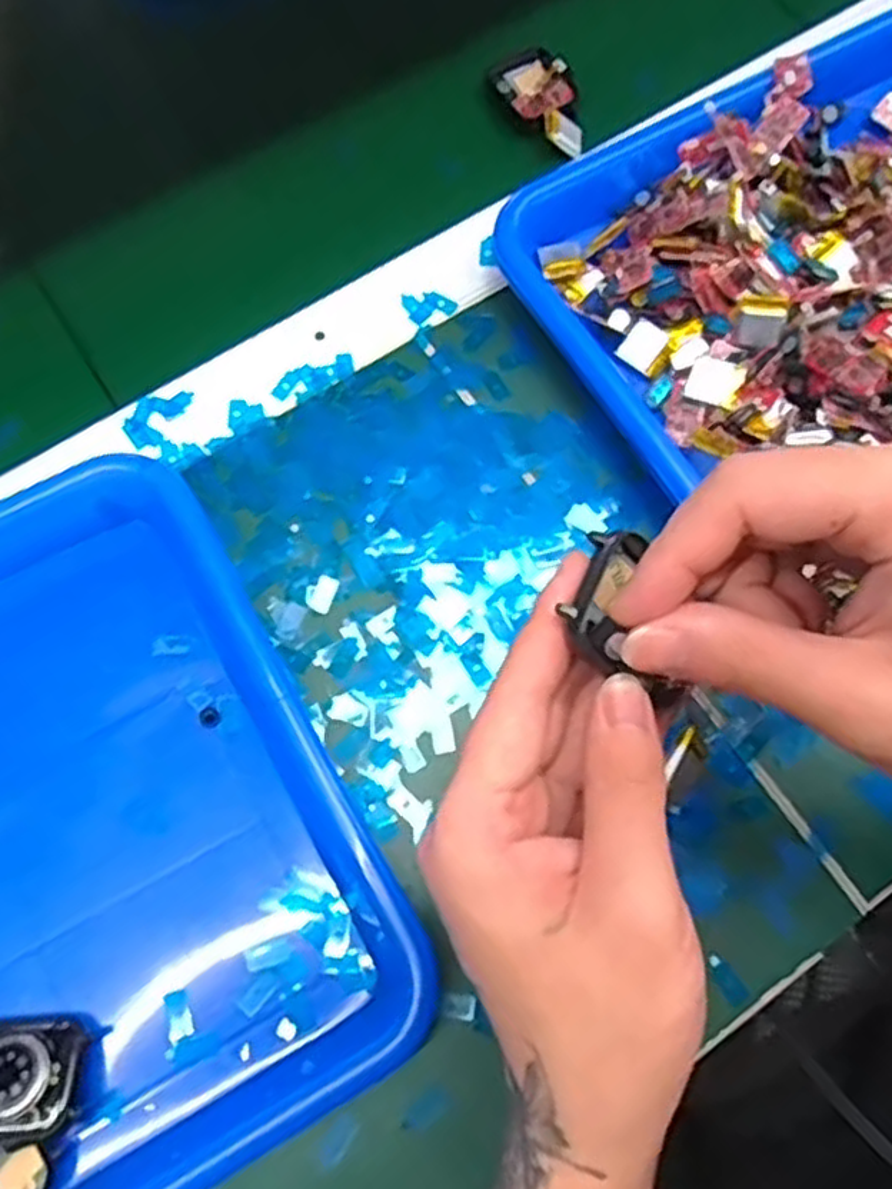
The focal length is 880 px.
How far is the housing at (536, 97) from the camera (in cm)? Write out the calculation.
Edges: (509, 62), (582, 151)
Real size ≈ 5.8 cm
Size in pixels = sqrt((582 - 509)^2 + (151 - 62)^2) = 115 px
Distance = focal length * real size / size in pixels = 880 * 5.8 / 115 = 44.4 cm
